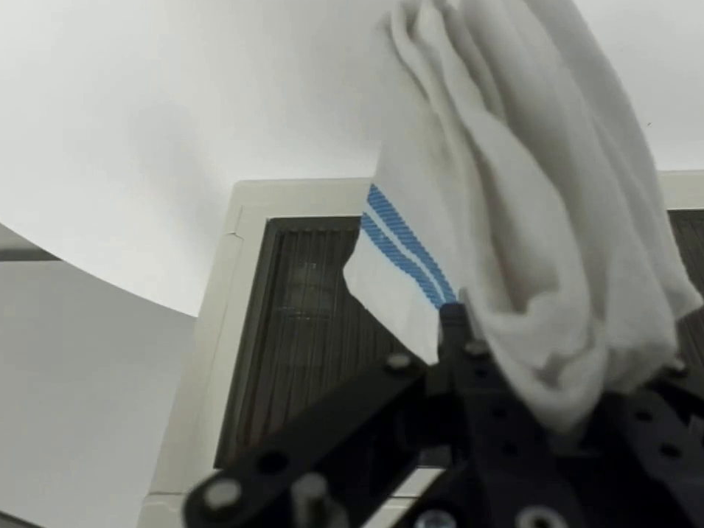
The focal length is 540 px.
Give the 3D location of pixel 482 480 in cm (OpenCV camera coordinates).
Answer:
(2.0, 3.3, 8.0)

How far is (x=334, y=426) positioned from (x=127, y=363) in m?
0.73

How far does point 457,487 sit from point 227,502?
0.120ft

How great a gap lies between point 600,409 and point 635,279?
31 millimetres

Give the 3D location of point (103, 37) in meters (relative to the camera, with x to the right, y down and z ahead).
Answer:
(-0.174, -0.159, 0.397)

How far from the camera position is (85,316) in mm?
822

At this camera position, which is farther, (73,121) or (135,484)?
(135,484)

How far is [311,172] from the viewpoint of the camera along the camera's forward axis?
479mm

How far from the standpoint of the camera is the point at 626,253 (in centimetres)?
11.6

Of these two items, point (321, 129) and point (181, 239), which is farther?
point (181, 239)

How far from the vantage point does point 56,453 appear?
0.70 metres

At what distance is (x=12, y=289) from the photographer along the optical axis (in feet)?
2.86

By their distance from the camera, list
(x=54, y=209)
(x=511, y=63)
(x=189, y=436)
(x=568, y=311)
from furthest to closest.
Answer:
(x=54, y=209) → (x=189, y=436) → (x=511, y=63) → (x=568, y=311)

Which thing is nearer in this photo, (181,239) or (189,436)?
(189,436)

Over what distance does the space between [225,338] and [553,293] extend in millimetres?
300

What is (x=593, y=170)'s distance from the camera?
12.4 cm

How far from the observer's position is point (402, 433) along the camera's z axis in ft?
0.39

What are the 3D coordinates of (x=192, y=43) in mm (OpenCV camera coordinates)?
(-112, -156, 393)

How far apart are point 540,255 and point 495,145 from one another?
0.099 ft

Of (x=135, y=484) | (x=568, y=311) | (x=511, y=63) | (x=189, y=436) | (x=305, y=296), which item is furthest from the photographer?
(x=135, y=484)

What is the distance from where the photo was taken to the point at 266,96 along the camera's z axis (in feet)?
1.39

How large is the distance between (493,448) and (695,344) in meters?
0.32

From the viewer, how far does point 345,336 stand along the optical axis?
37.8cm
